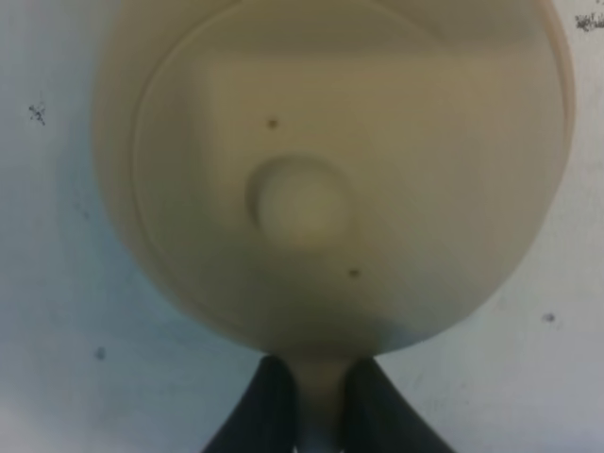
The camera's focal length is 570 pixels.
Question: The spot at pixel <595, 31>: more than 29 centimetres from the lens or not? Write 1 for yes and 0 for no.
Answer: 0

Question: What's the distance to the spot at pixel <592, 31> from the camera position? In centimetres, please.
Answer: Approximately 13.5 centimetres.

